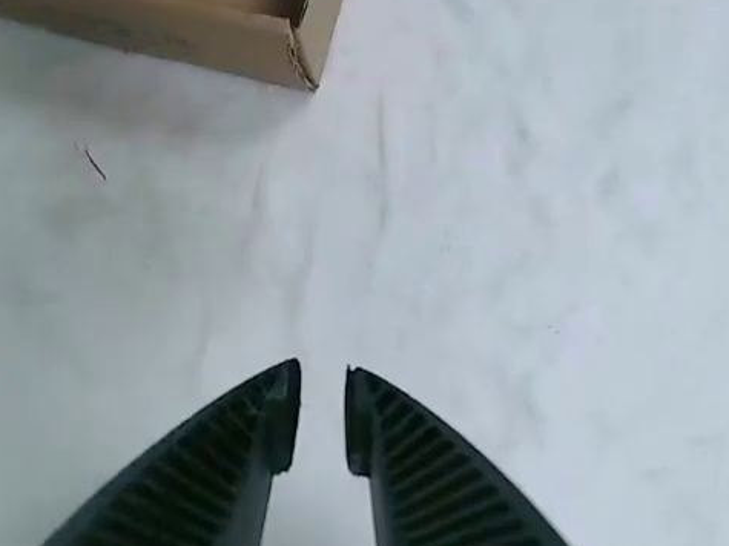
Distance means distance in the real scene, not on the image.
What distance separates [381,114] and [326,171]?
27mm

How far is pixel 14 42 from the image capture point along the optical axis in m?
0.25

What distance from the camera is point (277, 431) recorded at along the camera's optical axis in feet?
0.40

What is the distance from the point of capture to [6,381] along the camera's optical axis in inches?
9.41

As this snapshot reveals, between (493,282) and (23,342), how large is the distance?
0.16 m

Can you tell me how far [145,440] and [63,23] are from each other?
143 millimetres

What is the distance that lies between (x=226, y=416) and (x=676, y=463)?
0.17 metres

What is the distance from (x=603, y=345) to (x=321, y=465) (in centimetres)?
10.2

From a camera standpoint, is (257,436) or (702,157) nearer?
(257,436)

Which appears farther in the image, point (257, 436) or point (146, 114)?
point (146, 114)

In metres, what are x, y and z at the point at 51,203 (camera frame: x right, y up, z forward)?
(-0.110, 0.024, 0.242)

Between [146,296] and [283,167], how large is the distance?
0.07 metres

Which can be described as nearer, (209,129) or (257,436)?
(257,436)

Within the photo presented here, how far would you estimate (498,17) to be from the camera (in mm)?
240

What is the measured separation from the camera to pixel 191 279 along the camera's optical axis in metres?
0.24

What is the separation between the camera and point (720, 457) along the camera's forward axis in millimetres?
225

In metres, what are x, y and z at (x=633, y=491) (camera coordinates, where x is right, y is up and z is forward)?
(0.087, -0.071, 0.225)

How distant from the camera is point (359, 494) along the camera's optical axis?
230 mm

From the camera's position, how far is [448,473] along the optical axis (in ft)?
0.34

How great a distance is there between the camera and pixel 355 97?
24.2 centimetres

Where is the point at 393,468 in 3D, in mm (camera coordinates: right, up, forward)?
(5, -31, 107)
